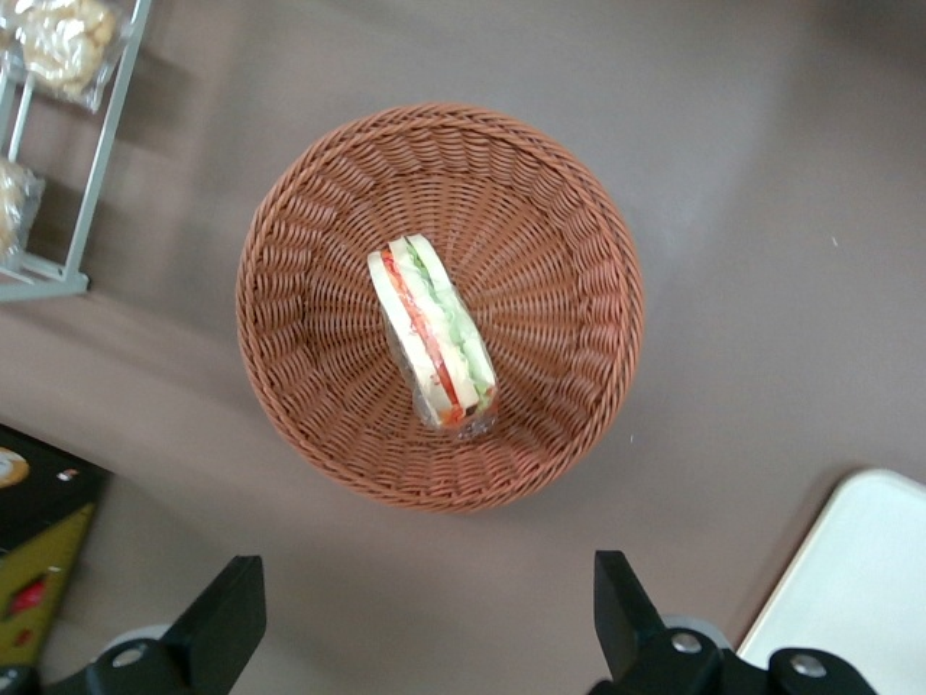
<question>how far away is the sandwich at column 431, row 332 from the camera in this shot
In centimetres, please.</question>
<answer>36.4</answer>
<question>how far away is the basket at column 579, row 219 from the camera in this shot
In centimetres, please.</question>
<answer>40.5</answer>
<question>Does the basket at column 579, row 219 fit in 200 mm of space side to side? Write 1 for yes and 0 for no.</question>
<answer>0</answer>
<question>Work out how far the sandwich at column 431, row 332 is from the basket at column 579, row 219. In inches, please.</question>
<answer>5.5</answer>
